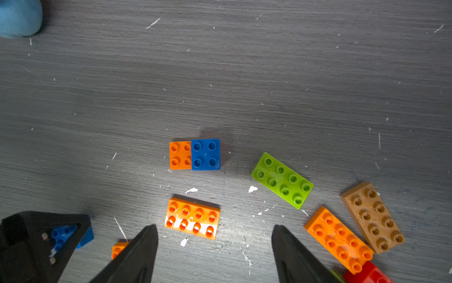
Going 0.099m along the direction the fingers point: short of the slanted orange brick at pixel x=324, y=226 still?
Answer: No
Looking at the gripper, is the slanted orange brick at pixel x=324, y=226 off to its left or its right?
Answer: I'd say right.
Do we move right or left to line up with the orange plate at pixel x=179, y=147?
Answer: Left, that's it.
Distance from the end of the fingers to the green brick at pixel x=272, y=173, please.
Answer: Looks like 0.104m.
